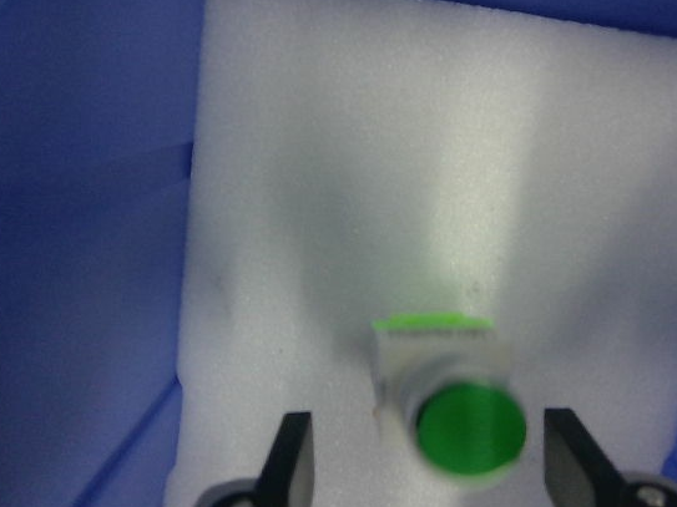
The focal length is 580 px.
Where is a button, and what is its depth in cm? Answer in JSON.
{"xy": [451, 393], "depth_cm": 16.4}
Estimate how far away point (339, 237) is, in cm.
20.9
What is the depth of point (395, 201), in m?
0.206
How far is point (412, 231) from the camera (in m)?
0.208
